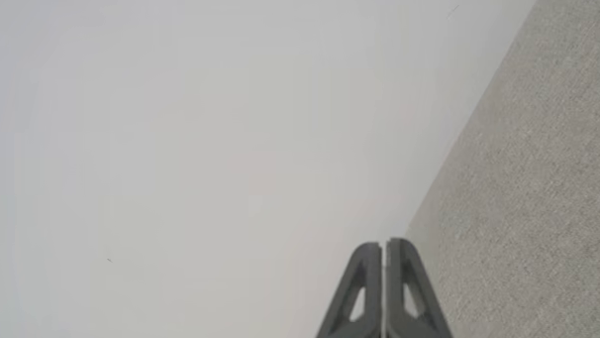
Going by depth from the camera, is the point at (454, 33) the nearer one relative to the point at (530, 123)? no
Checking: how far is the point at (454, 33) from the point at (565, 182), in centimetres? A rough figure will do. approximately 35cm
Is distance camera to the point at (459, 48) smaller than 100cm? yes
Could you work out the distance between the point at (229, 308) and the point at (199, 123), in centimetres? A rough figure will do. approximately 31cm
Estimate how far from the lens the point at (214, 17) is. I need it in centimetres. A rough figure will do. approximately 55cm
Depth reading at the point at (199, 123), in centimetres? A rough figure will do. approximately 62cm
